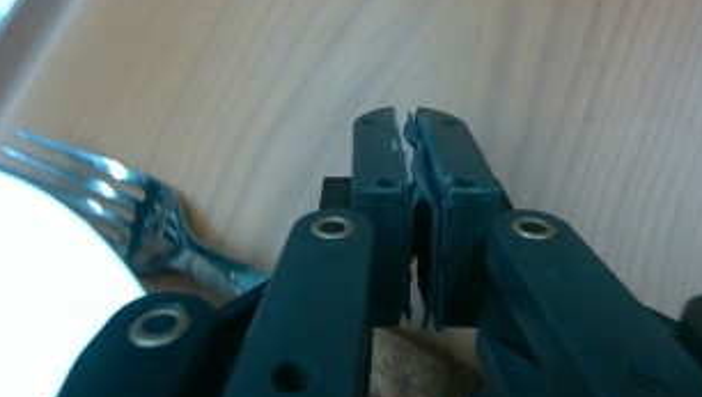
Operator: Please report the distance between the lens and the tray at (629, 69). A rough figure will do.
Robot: ~11 cm
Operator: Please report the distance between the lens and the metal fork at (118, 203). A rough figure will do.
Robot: ~14 cm
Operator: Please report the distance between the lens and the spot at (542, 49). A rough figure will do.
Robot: ~12 cm
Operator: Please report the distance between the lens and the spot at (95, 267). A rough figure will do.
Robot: ~10 cm
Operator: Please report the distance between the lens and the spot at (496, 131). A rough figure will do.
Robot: ~12 cm
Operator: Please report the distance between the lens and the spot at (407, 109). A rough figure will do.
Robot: ~12 cm
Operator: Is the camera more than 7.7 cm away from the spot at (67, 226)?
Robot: yes
